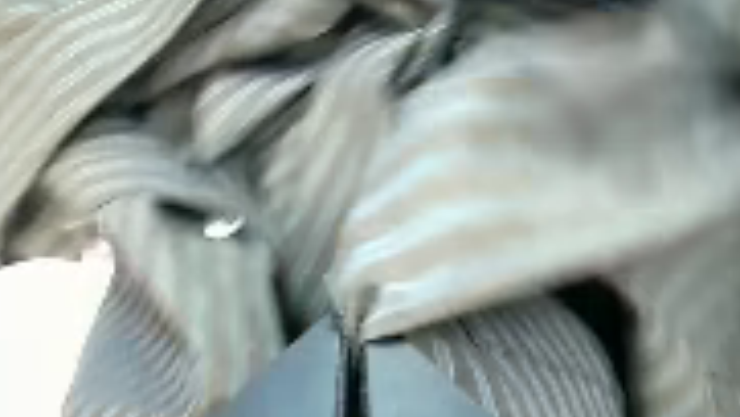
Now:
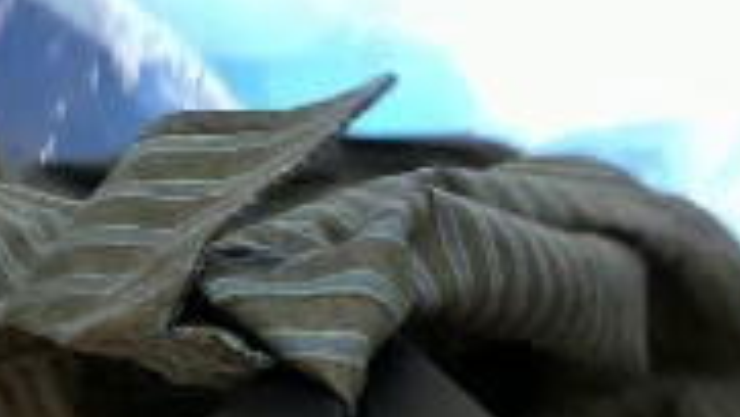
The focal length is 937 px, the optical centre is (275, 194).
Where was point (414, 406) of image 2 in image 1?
on the gripper
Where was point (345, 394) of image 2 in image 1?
on the gripper
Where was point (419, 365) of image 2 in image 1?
on the gripper
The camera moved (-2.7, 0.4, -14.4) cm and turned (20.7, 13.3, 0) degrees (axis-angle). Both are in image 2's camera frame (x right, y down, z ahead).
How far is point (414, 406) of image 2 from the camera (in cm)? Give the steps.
Match in image 1: it moves with the camera, so can't triangulate
Depth ≈ 12.3 cm
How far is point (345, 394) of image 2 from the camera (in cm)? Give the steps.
Match in image 1: it moves with the camera, so can't triangulate
Depth ≈ 12.1 cm
